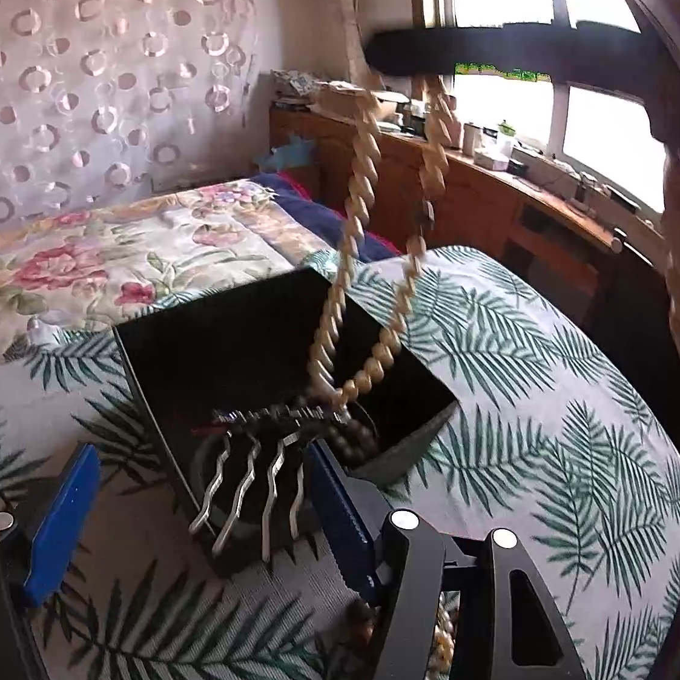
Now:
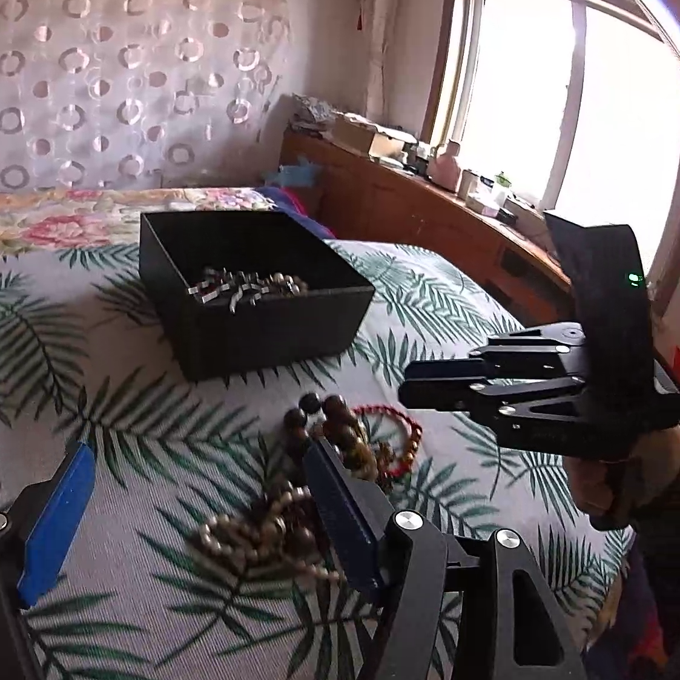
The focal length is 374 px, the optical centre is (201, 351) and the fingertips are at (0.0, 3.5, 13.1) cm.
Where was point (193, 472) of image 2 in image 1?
out of view
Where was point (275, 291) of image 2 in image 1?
[317, 430]
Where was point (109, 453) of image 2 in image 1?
out of view
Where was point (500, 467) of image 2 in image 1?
[579, 567]
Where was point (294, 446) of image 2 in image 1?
[359, 645]
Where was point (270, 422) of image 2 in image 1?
[327, 615]
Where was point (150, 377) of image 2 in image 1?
[169, 577]
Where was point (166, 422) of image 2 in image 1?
[199, 641]
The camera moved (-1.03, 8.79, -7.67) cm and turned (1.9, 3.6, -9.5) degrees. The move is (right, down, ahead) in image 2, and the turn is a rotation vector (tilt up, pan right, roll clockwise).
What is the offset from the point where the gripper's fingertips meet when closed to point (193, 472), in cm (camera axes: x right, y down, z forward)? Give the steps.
Match in image 1: out of view, so can't triangulate
Estimated depth ≈ 17.5 cm
Right of the camera = (x − centre x) × depth ÷ focal length = (193 − 201) × 17.5 ÷ 374 = -0.4 cm
Down from the camera = (y − centre y) × depth ÷ focal length = (472 − 351) × 17.5 ÷ 374 = 5.7 cm
From the fingertips = (right, down, depth) − fingertips = (-0.4, 5.7, 17.5) − (0.0, 3.5, 13.1) = (-0.4, 2.2, 4.4) cm
Between the fingers? no
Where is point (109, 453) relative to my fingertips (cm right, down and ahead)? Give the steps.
Match in image 1: out of view, so can't triangulate
Estimated depth ≈ 17.7 cm
Right of the camera ≈ -4.6 cm
Down from the camera ≈ 5.1 cm
From the fingertips = (right, down, depth) − fingertips = (-4.6, 5.1, 17.7) − (0.0, 3.5, 13.1) = (-4.6, 1.6, 4.6) cm
Between the fingers? no
